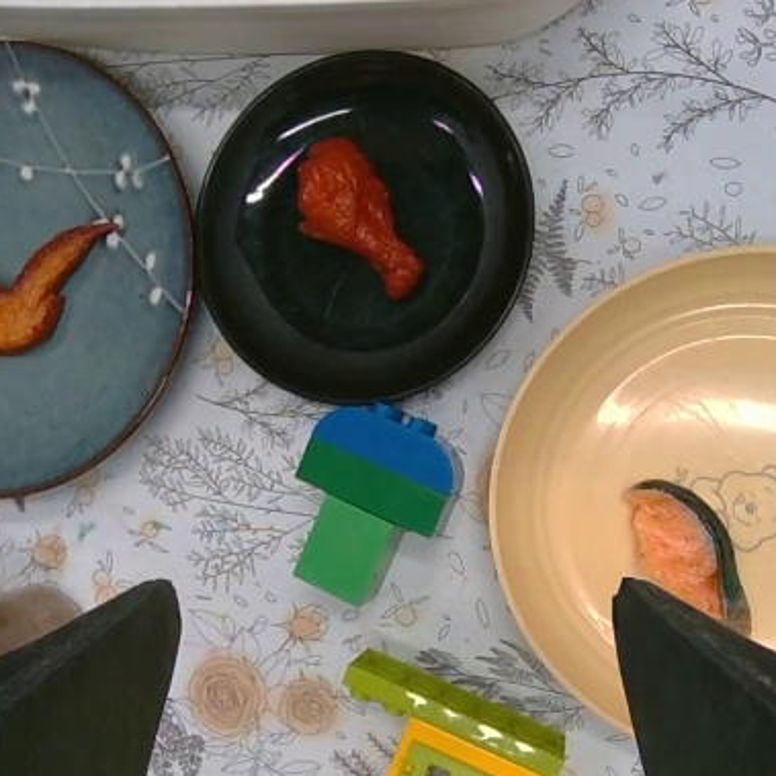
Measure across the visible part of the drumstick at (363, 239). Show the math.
Actual size: about 7.1 cm
Edge pixels: (307, 155), (403, 298)
Size in the image = sqrt((403 - 307)^2 + (298 - 155)^2) = 172 px
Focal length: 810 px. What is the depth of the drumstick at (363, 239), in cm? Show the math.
Depth = focal length * actual size / size in the image = 810 * 7.1 / 172 = 33.4 cm
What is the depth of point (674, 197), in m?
0.331
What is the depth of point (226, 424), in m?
0.379
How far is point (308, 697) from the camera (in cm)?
37.6
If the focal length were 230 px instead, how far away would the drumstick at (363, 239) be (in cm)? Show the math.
Depth = focal length * actual size / size in the image = 230 * 7.1 / 172 = 9.5 cm
